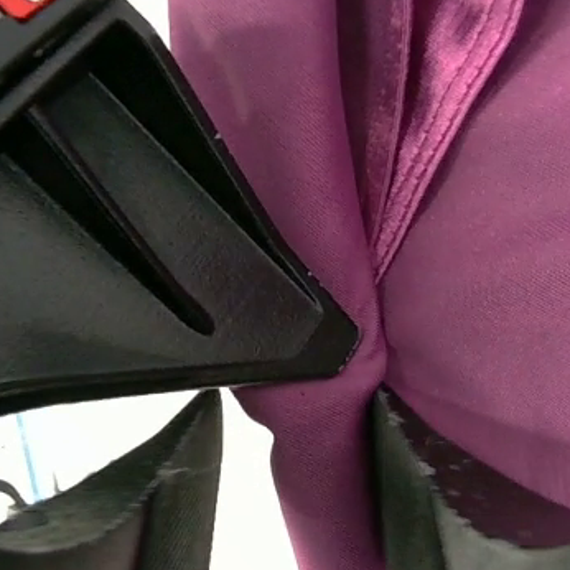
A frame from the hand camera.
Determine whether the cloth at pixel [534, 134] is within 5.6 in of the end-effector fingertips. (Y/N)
Y
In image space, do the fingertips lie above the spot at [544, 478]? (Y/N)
Y
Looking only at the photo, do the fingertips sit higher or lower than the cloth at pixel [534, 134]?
lower
